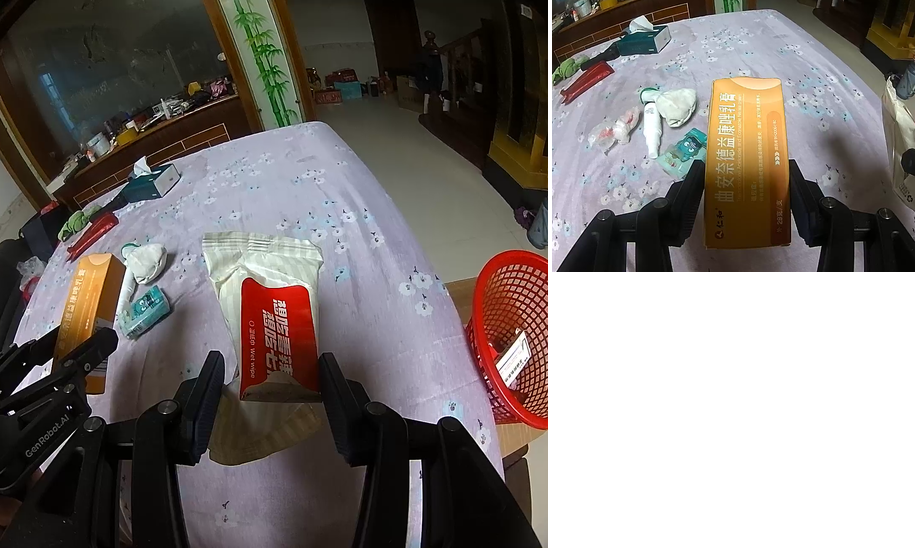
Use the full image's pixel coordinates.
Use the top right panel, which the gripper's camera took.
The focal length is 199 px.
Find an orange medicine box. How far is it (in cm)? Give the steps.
Location: (747, 156)
Endpoints: (705, 163), (788, 163)
Apparent size = 788 - 705 = 83 px
Actual size: about 4.6 cm
Depth = focal length * actual size / apparent size = 199 * 4.6 / 83 = 11.0 cm
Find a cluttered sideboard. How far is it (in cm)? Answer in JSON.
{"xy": [625, 5], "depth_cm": 79.4}
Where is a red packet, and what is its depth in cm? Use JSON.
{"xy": [586, 83], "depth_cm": 39.3}
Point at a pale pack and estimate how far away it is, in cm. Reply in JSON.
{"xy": [904, 137], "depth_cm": 11.9}
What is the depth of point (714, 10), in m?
1.054
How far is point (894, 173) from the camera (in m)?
0.126
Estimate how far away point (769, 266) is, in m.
0.163
